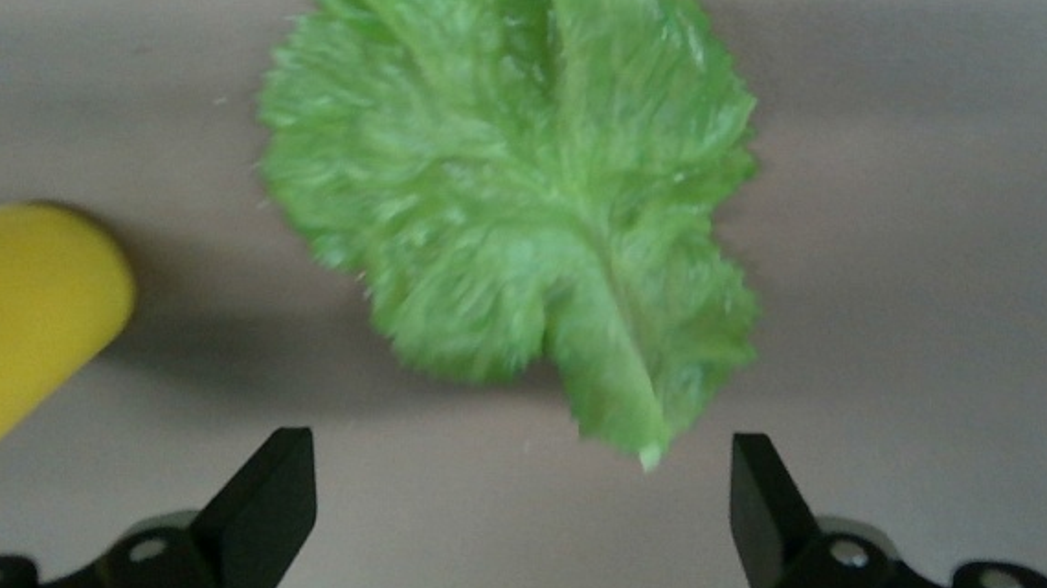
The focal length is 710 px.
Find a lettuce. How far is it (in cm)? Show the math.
Pixel: (504, 118)
Edge pixels: (310, 15), (752, 322)
Apparent size = √((752 − 310)² + (322 − 15)²) = 538 px
Physical size ≈ 14.1 cm
Distance = focal length × physical size / apparent size = 710 × 14.1 / 538 = 18.6 cm
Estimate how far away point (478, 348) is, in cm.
17.4
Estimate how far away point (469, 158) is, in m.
0.175
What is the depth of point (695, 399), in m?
0.207
